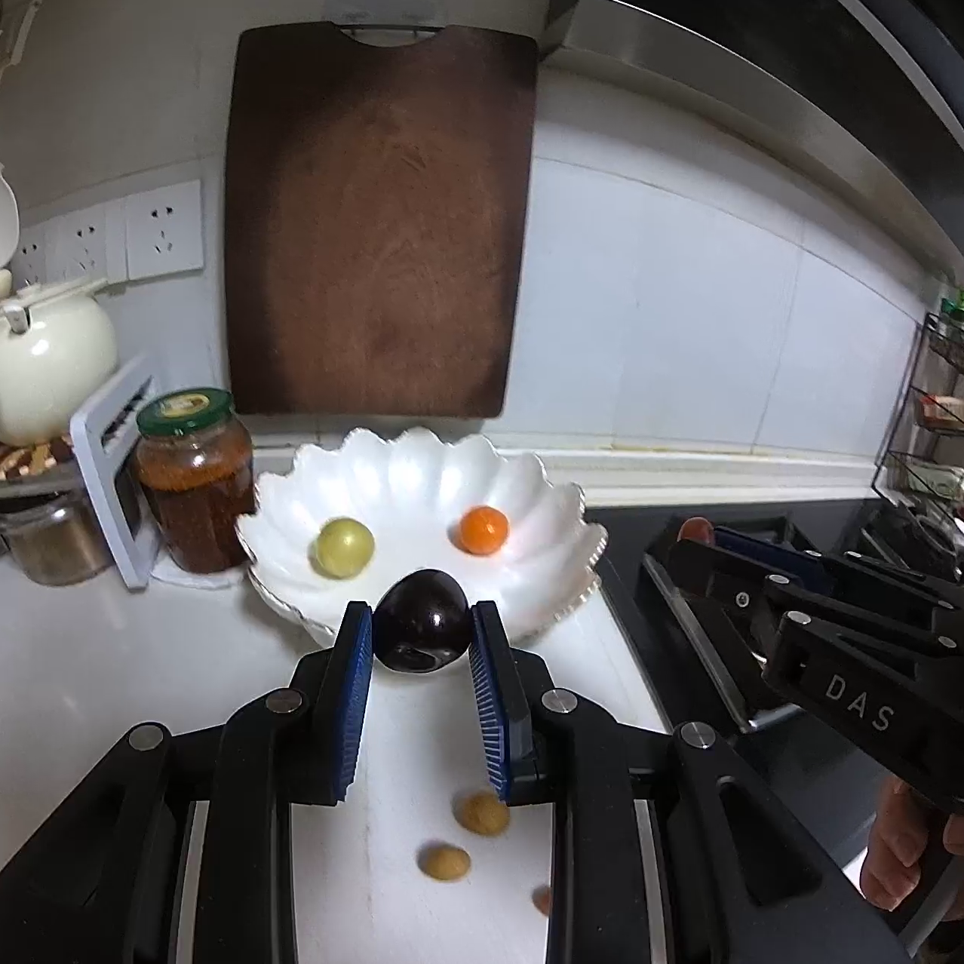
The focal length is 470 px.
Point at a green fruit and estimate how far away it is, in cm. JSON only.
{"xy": [343, 548], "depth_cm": 34.4}
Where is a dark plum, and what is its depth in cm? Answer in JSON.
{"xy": [422, 621], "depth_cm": 10.9}
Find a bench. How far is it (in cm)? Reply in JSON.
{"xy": [49, 676], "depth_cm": 25.6}
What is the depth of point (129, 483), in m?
0.333
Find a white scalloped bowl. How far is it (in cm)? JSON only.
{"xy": [538, 482], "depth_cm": 42.6}
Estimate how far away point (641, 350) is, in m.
0.454
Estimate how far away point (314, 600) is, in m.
0.339
